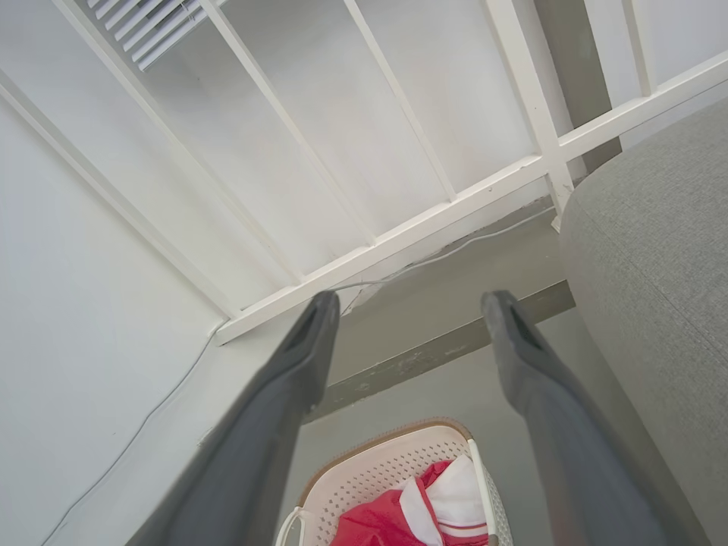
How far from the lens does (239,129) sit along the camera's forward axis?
0.94 meters

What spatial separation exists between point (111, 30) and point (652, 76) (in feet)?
3.30

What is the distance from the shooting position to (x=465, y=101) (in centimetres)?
87.8

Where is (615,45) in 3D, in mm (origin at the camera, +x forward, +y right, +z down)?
(728, 542, -494)

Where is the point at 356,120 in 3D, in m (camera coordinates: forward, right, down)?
(0.917, -0.016, -0.378)

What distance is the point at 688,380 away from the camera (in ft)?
0.72

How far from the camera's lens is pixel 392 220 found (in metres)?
1.05

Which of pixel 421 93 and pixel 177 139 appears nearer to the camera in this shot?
pixel 177 139

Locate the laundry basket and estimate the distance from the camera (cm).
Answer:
(377, 473), 57.2 cm

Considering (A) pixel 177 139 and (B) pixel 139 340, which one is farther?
(B) pixel 139 340

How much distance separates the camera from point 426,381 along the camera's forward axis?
0.77 metres

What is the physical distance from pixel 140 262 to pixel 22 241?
203 mm

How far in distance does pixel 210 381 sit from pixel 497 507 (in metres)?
0.78

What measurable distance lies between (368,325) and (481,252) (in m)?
0.33

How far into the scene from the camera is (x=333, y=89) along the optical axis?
0.89 m

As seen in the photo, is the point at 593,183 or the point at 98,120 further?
the point at 98,120

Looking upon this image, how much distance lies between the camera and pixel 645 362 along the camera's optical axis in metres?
0.27

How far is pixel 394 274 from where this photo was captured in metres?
1.06
